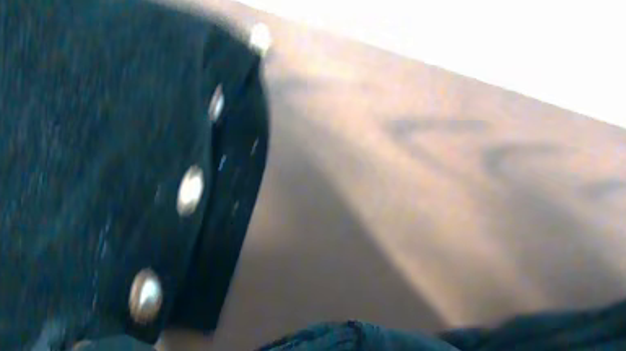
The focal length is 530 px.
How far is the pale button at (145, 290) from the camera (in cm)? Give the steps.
Physical size: about 3.0 cm
Edges: (145, 268), (145, 324)
Apparent size = 324 - 268 = 56 px
Distance from the camera = focal length * physical size / apparent size = 530 * 3.0 / 56 = 28.4 cm
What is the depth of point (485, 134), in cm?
49.4
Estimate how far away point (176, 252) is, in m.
0.313
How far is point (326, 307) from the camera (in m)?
0.381
